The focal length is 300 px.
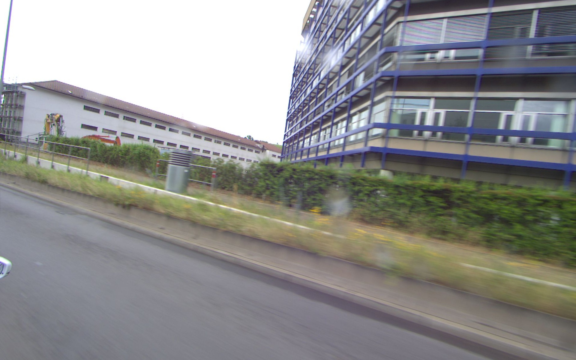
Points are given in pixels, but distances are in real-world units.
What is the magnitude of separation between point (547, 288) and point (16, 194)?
616 inches

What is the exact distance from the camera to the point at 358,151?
1701 cm

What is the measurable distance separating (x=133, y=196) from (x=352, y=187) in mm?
7855

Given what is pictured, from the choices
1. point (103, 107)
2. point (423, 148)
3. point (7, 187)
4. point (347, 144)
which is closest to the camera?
point (7, 187)

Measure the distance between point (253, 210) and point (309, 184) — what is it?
4842mm

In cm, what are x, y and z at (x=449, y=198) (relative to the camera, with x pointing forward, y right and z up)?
(1023, 554, -35)

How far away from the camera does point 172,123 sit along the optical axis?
71764 mm

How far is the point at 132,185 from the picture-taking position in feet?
37.4

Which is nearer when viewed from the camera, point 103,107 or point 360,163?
point 360,163

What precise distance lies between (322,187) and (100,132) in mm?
59811

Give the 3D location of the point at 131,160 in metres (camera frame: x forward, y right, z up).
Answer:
(20.81, -11.11, 1.84)

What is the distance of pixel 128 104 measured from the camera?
66222mm

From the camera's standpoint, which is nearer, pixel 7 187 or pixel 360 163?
pixel 7 187

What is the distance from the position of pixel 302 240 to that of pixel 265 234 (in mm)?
926

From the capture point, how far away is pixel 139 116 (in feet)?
206

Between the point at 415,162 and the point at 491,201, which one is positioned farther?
the point at 415,162

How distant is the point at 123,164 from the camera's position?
21.4 meters

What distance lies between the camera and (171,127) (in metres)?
70.6

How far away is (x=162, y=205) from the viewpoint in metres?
8.00

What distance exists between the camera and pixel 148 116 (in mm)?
66681

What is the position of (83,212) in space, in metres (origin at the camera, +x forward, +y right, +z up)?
(8.63, -5.99, -0.68)

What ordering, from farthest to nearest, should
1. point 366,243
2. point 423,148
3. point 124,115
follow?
point 124,115, point 423,148, point 366,243

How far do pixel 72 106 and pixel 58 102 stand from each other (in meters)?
2.13
